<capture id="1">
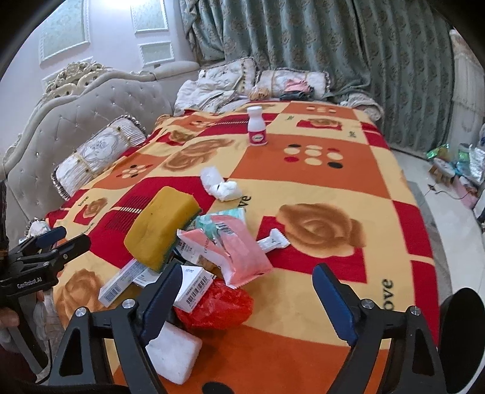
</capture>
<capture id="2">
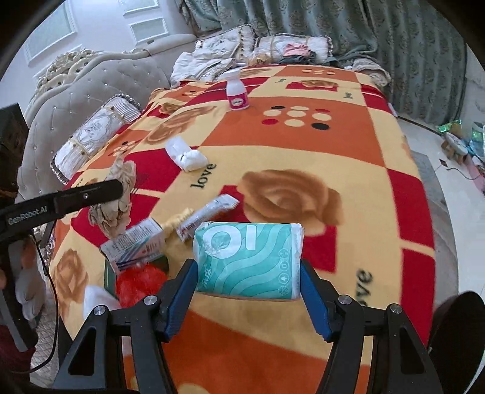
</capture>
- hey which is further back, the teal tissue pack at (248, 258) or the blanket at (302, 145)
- the blanket
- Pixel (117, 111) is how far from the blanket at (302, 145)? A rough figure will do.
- 110 centimetres
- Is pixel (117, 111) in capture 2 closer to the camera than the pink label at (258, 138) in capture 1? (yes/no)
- no
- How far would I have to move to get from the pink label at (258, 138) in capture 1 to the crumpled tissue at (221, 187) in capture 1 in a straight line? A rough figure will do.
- 23 centimetres
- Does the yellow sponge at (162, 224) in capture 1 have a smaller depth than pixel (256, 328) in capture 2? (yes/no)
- no
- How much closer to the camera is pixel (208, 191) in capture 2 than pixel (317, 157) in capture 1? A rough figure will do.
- 14 centimetres
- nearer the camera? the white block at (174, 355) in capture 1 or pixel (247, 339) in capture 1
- the white block at (174, 355) in capture 1
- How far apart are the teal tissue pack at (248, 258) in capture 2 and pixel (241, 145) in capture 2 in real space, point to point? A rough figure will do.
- 26 centimetres
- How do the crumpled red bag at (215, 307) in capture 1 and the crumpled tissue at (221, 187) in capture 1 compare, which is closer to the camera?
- the crumpled red bag
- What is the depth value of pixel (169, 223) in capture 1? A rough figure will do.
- 20 centimetres
